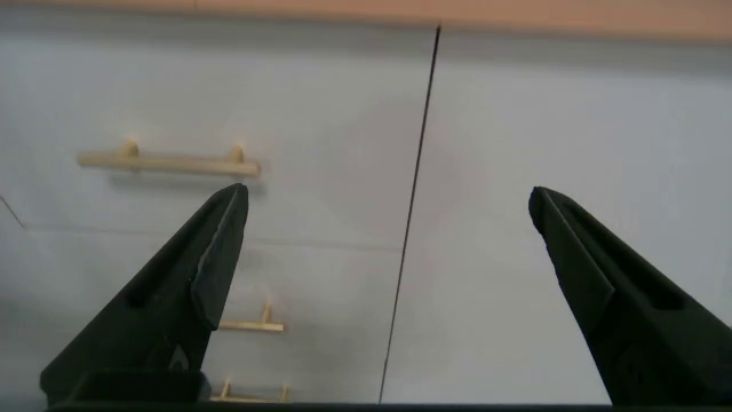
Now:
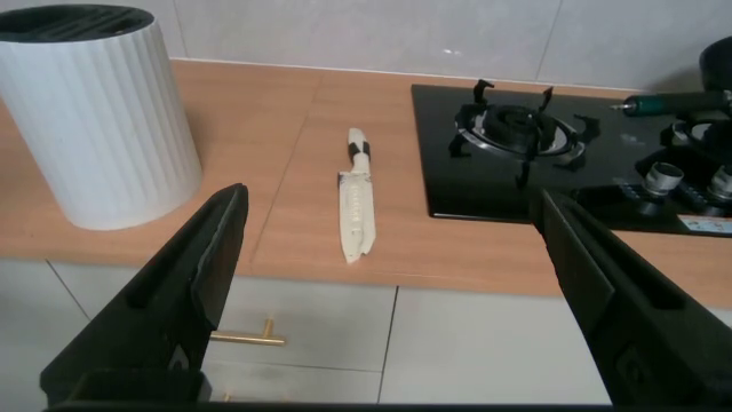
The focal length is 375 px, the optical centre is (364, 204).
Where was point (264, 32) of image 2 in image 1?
out of view
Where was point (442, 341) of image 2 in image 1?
[497, 168]
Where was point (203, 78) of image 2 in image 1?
out of view
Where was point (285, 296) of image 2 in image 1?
[236, 42]
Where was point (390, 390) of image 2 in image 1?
[409, 290]
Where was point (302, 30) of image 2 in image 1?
out of view
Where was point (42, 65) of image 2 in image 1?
out of view
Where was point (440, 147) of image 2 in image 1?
out of view
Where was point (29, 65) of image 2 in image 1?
out of view
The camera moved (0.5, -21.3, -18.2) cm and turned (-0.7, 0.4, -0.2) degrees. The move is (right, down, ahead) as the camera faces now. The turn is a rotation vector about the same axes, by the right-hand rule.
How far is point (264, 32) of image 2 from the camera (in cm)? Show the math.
Match in image 1: out of view, so can't triangulate
Depth by eye ≈ 77.2 cm
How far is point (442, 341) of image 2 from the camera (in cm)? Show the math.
Match in image 1: (497, 168)
Lens distortion: small
With the camera's turn undone = (497, 168) rotated by (0.7, -0.4, 0.2) degrees = (494, 164)
Shift in y = 164 - 341 = -177 px
Pixels from centre = 164 - 204 = -40 px
Depth = (focal length × move down - pixels from centre × move ahead) / shift = (375 × (-21.3) - (-40) × (-18.2)) / (-177) = (-7987.5 - 728) / (-177) = -8715.5 / (-177) = 49.2 cm
